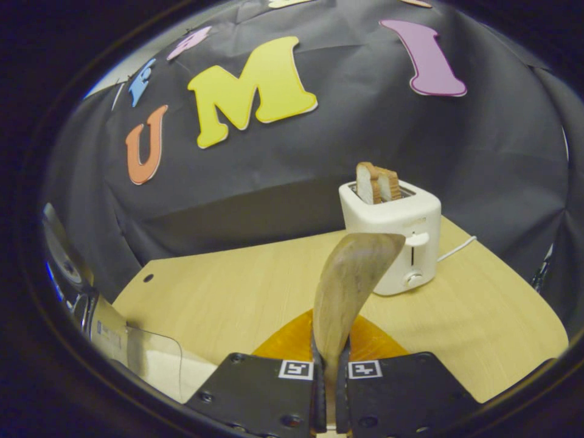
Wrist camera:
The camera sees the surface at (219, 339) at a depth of 0.269 metres.
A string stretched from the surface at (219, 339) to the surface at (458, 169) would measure 0.663 metres.
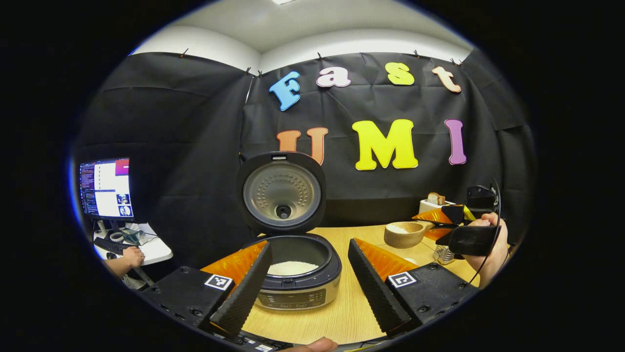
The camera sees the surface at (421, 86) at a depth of 0.575 metres.
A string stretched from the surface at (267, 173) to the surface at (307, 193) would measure 0.113 metres.
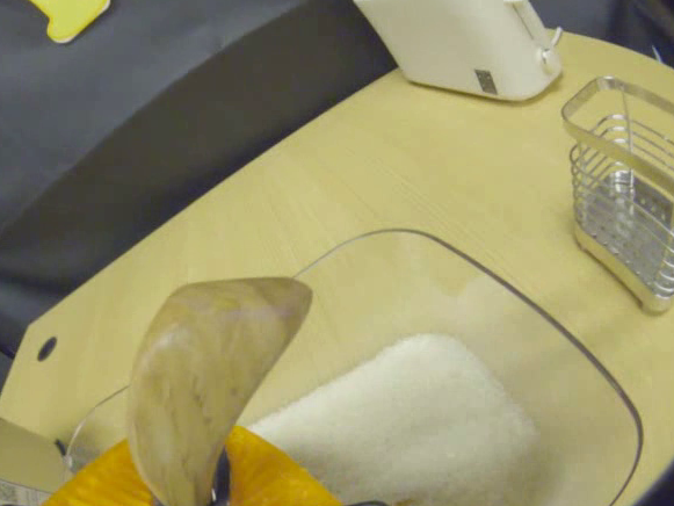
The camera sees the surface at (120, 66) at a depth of 0.419 metres.
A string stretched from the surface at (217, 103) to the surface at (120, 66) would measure 0.155 metres.
